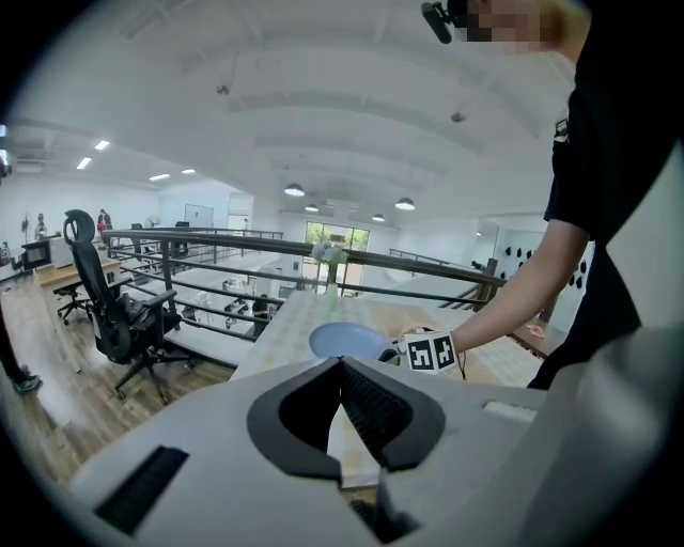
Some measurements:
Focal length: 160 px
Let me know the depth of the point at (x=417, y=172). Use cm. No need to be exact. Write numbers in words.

three hundred seventy-two centimetres

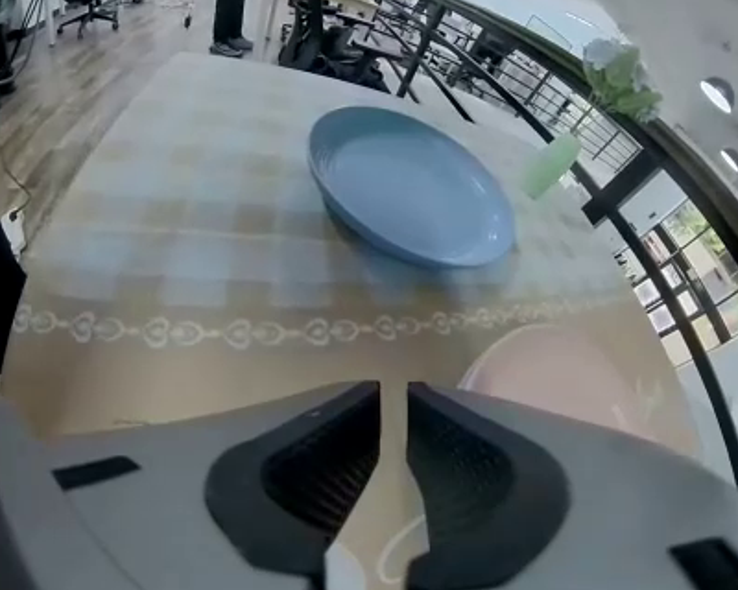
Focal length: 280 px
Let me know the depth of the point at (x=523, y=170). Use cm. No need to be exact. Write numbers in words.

forty-eight centimetres

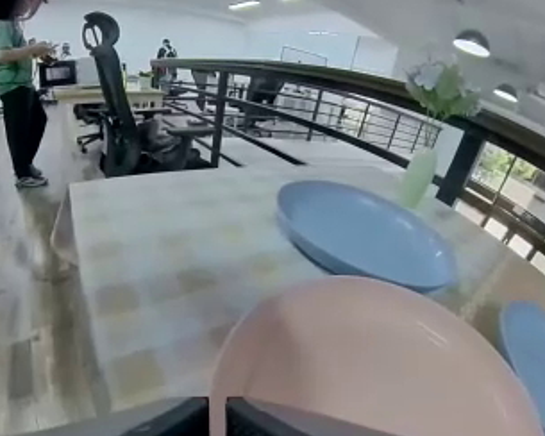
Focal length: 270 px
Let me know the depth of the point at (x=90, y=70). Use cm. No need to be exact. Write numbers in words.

one hundred ninety-three centimetres

